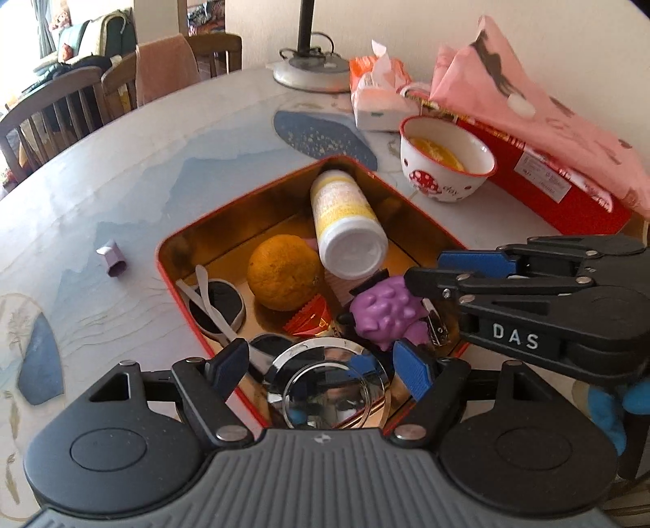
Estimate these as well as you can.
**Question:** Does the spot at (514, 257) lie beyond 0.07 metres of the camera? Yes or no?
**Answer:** Yes

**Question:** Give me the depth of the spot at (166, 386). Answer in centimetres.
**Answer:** 8.6

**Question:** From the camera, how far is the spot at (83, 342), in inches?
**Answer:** 7.6

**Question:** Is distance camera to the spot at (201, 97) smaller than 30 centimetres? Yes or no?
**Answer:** No

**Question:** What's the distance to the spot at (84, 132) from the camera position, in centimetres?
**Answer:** 73.7

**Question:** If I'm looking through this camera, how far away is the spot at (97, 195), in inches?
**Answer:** 11.3

